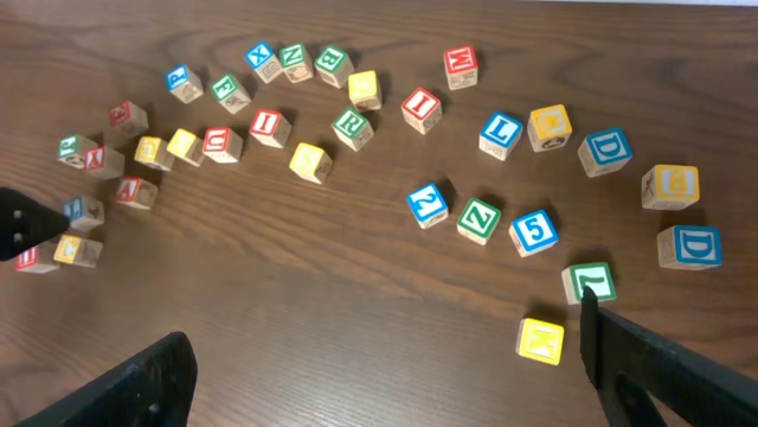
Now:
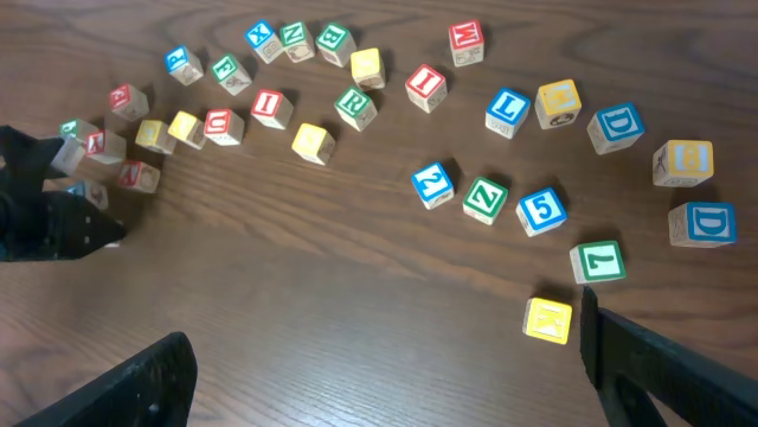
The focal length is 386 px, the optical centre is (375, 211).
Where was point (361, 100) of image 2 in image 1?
[358, 121]
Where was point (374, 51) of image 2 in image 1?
[372, 74]
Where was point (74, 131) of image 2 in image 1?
[72, 146]
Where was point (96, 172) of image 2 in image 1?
[93, 187]
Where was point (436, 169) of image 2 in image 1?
[431, 189]
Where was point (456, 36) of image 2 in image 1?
[451, 61]
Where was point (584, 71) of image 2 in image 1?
[574, 97]
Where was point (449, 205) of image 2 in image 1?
[443, 225]
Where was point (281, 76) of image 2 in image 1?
[280, 96]
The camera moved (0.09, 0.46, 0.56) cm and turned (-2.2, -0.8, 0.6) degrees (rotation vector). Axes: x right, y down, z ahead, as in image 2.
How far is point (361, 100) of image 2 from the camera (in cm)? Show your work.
In image 1: (358, 121)
Lens distortion: small
Corrected for the turn = (358, 121) rotated by (2.2, 0.8, -0.6) degrees = (362, 105)
Parallax in y = 105 − 100 = 5 px, too small to triangulate
Depth by eye ≈ 39.3 cm
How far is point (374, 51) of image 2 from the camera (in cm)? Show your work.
In image 1: (372, 74)
Lens distortion: small
Corrected for the turn = (372, 74) rotated by (2.2, 0.8, -0.6) degrees = (376, 57)
Parallax in y = 57 − 51 = 6 px, too small to triangulate
Depth by eye ≈ 40.3 cm
